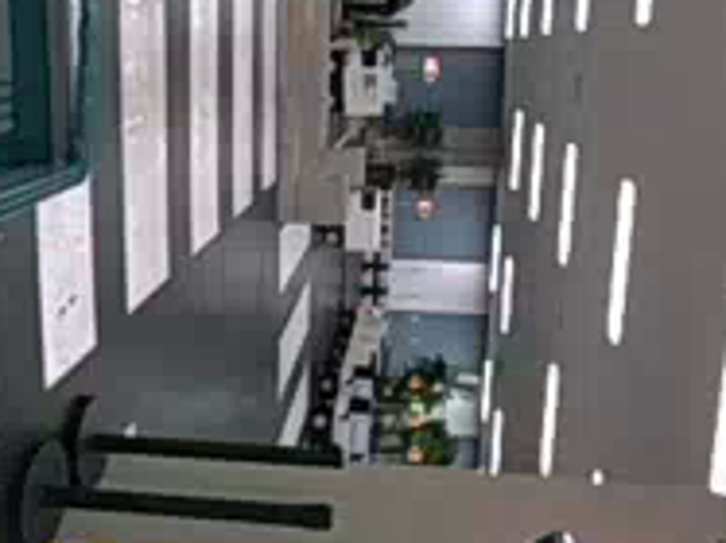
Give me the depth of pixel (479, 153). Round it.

Maybe 1208 cm.

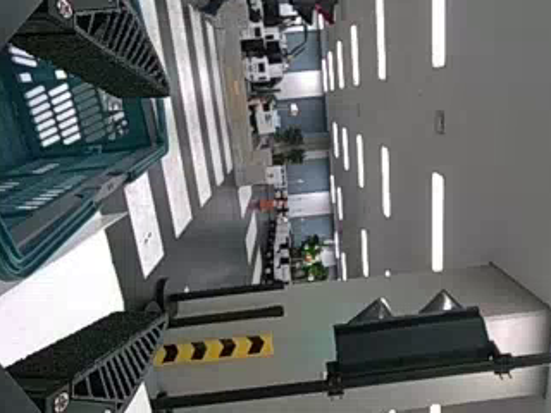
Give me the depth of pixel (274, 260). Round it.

Maybe 962 cm.

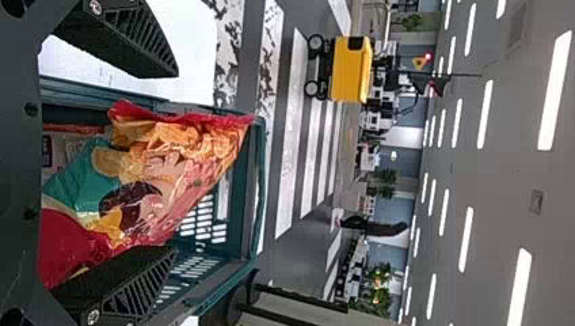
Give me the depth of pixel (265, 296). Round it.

Maybe 297 cm.

